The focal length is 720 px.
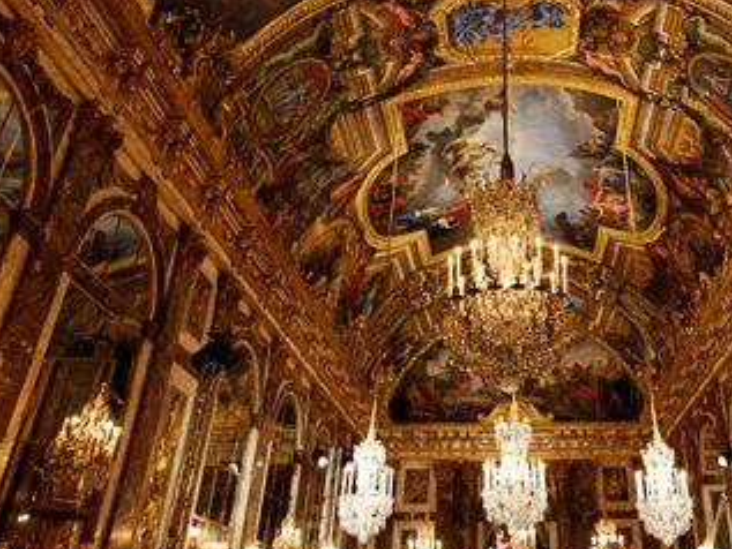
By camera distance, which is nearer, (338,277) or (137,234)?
(137,234)

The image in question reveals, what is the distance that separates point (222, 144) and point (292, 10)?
74.4 inches

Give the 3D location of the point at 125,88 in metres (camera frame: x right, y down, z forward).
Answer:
(-2.28, -1.84, 7.53)

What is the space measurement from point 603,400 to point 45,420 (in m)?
15.2

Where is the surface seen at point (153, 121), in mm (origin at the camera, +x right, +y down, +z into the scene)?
(-2186, -1657, 8148)

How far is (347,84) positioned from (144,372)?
16.8ft

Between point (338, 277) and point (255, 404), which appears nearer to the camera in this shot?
point (255, 404)

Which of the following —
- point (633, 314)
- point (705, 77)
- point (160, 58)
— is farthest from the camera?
point (633, 314)

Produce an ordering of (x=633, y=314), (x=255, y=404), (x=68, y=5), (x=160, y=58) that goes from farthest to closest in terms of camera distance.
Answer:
(x=633, y=314) > (x=255, y=404) > (x=160, y=58) > (x=68, y=5)

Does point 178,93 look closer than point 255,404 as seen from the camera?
Yes

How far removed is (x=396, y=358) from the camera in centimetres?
1968

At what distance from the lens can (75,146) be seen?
681 centimetres

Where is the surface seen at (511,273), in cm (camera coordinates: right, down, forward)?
(154, -2, 744)

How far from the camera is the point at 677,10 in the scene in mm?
8802

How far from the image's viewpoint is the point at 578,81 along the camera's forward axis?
11.0 metres

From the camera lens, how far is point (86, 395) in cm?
824

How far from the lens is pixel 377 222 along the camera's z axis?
48.3ft

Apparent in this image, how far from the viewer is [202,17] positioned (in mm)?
8527

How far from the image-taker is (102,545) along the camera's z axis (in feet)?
24.2

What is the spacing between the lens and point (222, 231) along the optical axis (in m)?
10.0

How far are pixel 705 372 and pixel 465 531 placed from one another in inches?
344

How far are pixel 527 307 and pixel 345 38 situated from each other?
4.98 metres

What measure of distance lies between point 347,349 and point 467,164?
16.4 feet
